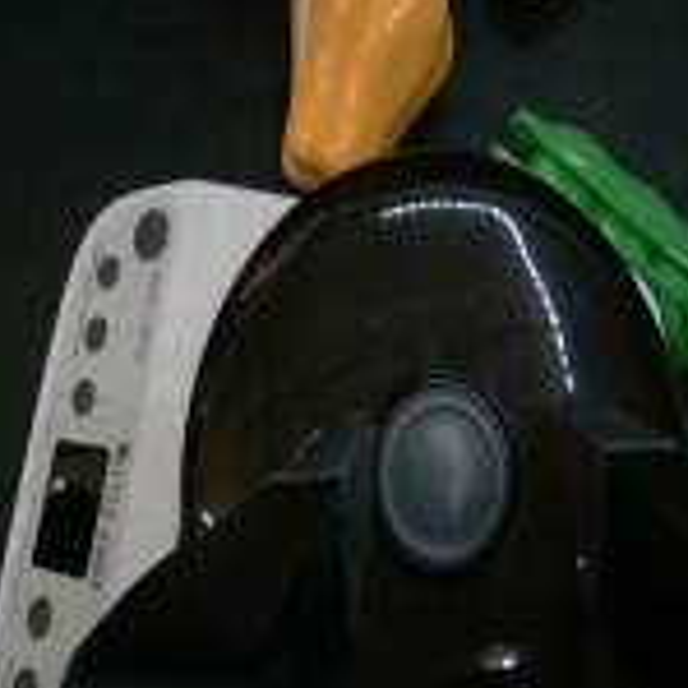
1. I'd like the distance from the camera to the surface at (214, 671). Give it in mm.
74
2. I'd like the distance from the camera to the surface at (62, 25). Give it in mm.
282
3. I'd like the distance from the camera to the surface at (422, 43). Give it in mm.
231
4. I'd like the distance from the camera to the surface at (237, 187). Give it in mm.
259
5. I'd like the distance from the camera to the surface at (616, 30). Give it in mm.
258
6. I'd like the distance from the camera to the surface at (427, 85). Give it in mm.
240
